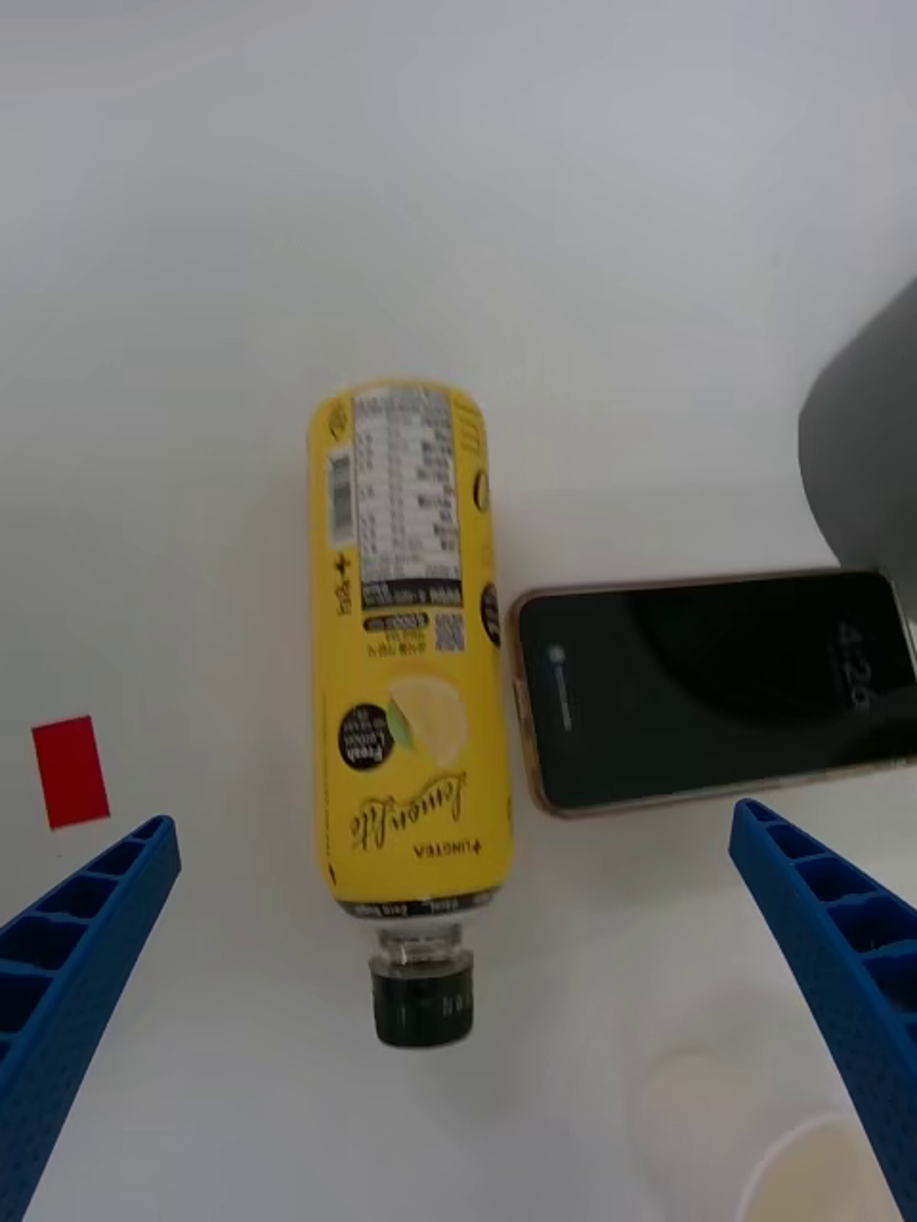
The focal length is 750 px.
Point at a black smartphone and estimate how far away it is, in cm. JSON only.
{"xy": [715, 686], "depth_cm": 27.0}
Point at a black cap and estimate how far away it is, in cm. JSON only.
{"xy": [421, 993], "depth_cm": 21.6}
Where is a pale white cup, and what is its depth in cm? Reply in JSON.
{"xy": [763, 1146], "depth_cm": 19.7}
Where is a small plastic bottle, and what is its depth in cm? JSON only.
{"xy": [405, 688], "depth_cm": 22.0}
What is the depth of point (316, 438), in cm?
25.1
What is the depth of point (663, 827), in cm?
29.4
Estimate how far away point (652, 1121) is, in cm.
25.0
